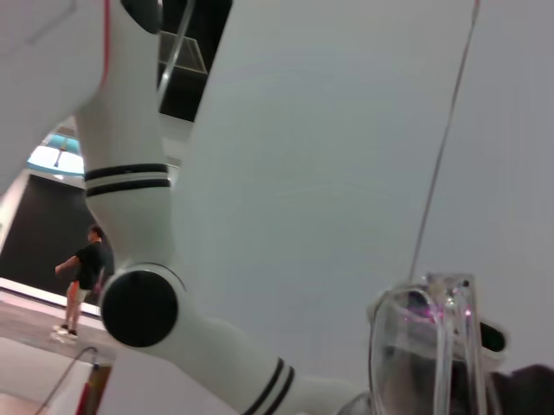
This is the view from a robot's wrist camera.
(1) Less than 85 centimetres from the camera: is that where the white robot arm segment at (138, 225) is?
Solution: yes
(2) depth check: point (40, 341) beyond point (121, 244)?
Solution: yes
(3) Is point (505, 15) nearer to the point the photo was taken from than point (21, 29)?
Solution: no
